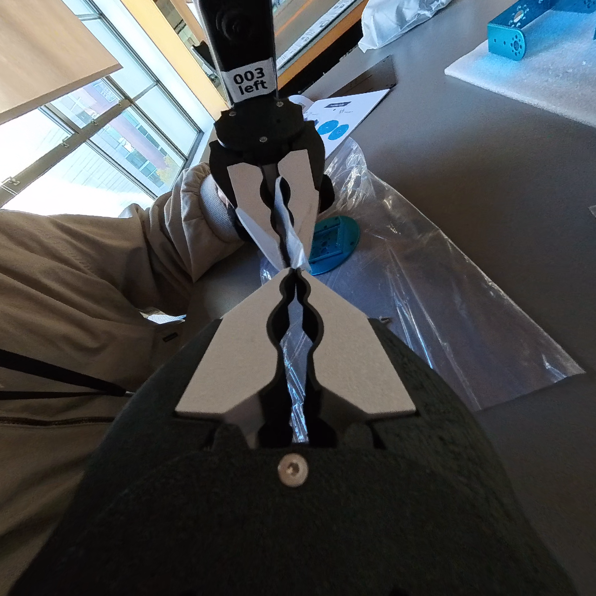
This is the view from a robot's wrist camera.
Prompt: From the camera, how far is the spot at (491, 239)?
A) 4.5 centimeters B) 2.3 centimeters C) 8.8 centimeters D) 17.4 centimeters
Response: D

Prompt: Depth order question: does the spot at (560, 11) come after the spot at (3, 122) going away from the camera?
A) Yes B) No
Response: B

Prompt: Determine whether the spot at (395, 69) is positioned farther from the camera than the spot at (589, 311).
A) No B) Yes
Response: B

